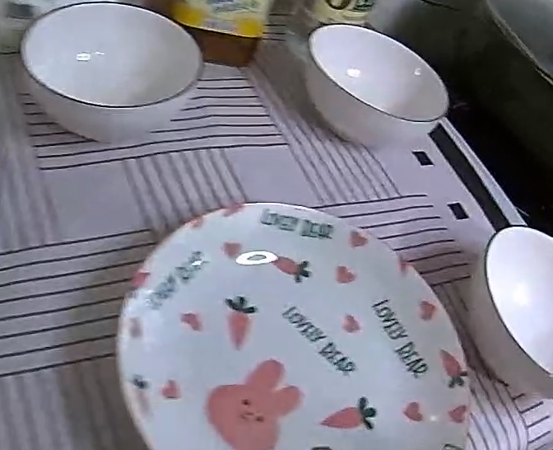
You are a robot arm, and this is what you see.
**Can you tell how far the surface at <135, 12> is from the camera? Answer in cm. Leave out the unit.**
42.5

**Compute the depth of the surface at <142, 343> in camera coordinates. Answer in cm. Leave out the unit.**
29.8

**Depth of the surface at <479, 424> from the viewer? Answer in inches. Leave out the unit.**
14.3

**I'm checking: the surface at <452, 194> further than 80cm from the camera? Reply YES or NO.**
NO

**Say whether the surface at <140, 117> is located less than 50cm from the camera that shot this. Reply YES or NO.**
YES

